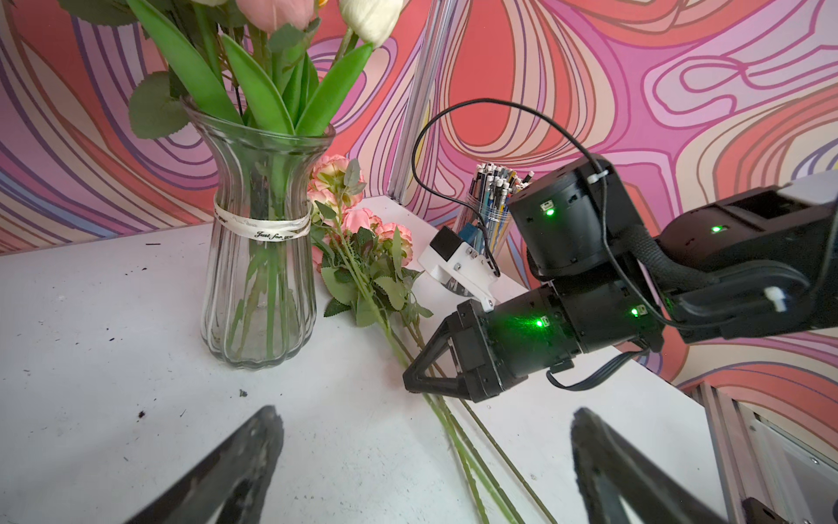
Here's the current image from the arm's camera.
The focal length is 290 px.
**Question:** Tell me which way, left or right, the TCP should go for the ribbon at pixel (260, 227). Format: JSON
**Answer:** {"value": "left"}

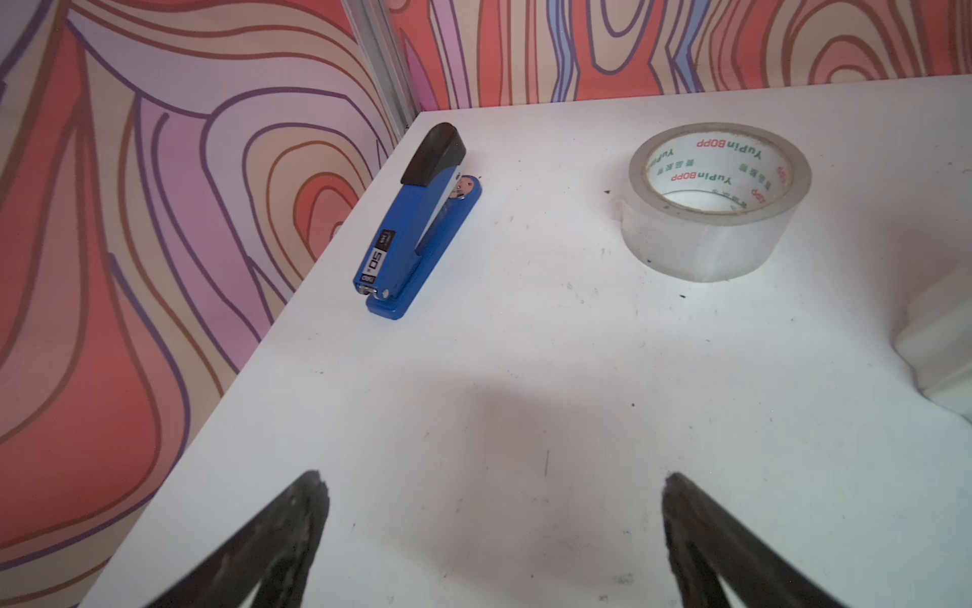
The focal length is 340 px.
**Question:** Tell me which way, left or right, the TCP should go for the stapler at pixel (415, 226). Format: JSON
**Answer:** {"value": "left"}

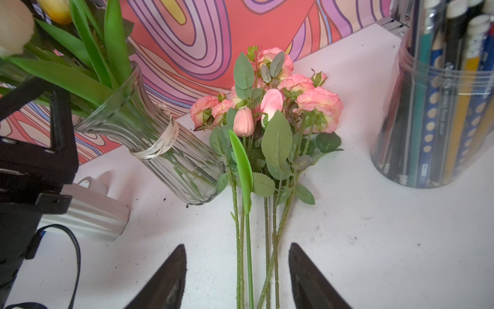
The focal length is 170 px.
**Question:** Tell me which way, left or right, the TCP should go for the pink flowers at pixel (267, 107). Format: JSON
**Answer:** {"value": "right"}

